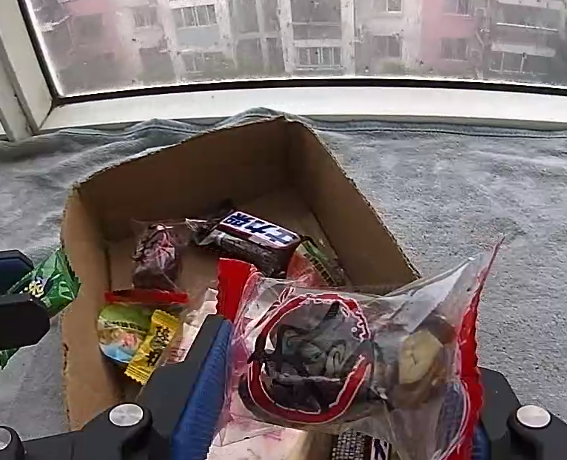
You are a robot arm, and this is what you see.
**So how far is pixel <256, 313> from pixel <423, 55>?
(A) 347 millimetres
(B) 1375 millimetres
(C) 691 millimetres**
(A) 347 millimetres

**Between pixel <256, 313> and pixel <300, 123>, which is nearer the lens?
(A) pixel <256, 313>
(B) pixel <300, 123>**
(A) pixel <256, 313>

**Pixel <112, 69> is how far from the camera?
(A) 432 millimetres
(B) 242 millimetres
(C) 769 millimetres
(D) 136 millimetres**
(A) 432 millimetres

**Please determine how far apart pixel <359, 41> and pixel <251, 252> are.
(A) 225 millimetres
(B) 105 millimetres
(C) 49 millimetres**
(A) 225 millimetres

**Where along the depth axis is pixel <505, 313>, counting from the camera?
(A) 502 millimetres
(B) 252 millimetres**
(B) 252 millimetres

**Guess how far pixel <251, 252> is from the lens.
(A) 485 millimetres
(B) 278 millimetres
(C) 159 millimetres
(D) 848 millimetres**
(B) 278 millimetres

